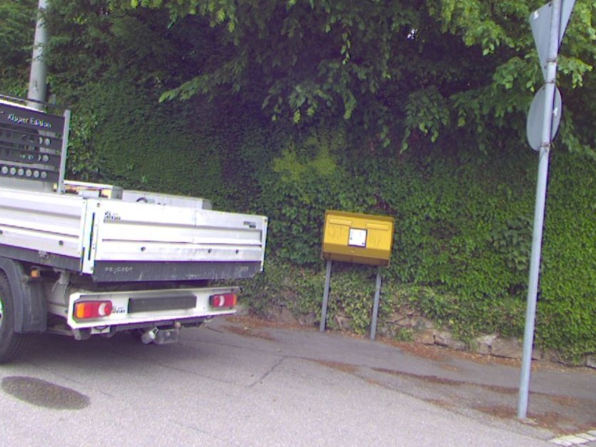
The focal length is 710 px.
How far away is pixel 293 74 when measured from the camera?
8.19 m

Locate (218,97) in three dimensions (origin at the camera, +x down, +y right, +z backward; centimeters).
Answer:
(-154, -100, -892)

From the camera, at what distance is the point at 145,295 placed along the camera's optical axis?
668cm

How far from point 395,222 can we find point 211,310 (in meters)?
3.16

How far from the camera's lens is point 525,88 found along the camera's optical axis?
731 centimetres

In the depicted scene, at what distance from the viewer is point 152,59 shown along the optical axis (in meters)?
9.12

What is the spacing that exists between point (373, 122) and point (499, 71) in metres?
1.67

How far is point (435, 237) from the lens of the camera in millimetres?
8941

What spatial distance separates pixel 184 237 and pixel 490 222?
4.71 m

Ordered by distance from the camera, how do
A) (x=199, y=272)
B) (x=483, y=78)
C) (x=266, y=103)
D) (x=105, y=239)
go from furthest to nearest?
(x=483, y=78) > (x=266, y=103) > (x=199, y=272) > (x=105, y=239)

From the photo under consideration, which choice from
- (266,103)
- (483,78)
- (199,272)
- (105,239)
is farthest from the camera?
(483,78)

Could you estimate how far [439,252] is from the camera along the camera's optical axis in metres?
8.94

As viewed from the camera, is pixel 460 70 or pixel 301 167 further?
pixel 301 167

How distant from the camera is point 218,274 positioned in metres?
6.06

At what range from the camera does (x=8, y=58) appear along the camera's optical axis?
10.2 meters

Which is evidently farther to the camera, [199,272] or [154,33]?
[154,33]

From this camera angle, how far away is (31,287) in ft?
17.3

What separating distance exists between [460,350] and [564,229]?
6.41 ft

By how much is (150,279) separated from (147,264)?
0.11 meters

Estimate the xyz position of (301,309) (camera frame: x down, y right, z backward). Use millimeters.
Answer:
(1073, 53, -9199)

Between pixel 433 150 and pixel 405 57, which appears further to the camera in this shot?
pixel 433 150

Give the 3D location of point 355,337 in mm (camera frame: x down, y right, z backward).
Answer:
(1394, 728, -8994)

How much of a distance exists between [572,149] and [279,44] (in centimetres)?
365
